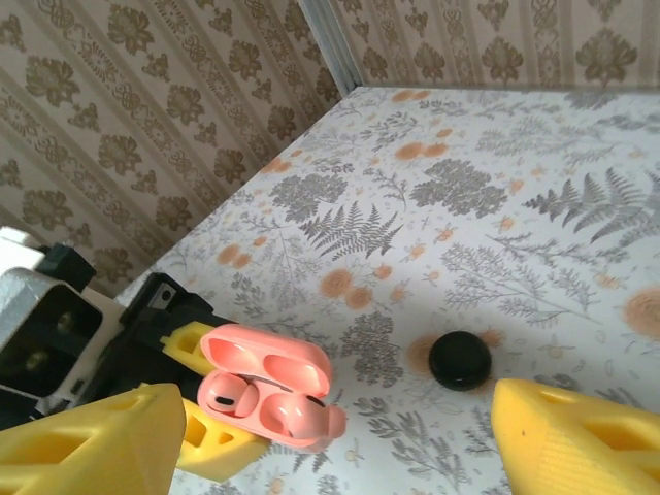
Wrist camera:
depth of point (477, 192)
Use centimetres.
=> 46.0 cm
Is the distance from the camera to point (386, 184) greater than the distance to the black disc at (461, 361)? Answer yes or no.
=> yes
Measure point (386, 184) to the black disc at (461, 361), straight line. Use centimetres.
=> 29.6 cm
Need the farther of point (435, 448) and point (555, 404) from the camera.
=> point (435, 448)
Guess how far point (294, 27) is from the lens. Use centimetres.
=> 78.2 cm
